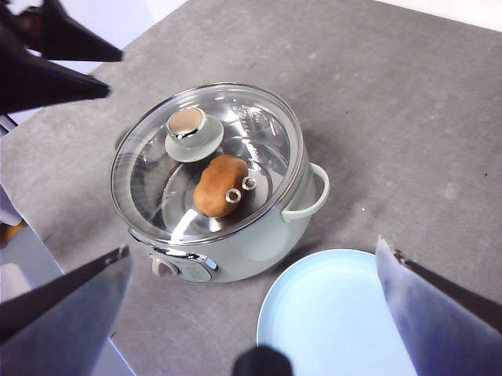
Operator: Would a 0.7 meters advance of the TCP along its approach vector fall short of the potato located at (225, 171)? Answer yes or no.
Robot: No.
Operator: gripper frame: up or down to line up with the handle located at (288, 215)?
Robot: Down.
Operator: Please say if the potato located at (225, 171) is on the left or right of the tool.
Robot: Left.
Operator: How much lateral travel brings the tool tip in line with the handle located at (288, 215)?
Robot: Right: 0.034 meters.
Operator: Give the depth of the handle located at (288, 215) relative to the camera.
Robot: 0.374 meters.
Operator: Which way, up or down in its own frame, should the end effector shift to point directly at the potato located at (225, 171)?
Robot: Down.
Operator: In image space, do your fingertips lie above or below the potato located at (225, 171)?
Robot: Below.
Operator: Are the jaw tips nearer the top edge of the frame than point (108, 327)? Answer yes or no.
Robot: Yes.
